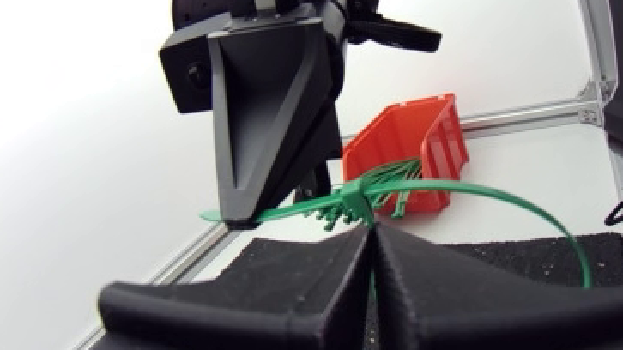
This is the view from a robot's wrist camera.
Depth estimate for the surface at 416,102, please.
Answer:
~701 mm
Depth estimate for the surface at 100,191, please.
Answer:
~612 mm
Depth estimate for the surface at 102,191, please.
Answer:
~615 mm
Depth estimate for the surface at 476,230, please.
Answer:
~493 mm
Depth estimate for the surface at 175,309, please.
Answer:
~43 mm
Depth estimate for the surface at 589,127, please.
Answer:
~577 mm
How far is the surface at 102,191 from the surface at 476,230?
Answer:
~604 mm
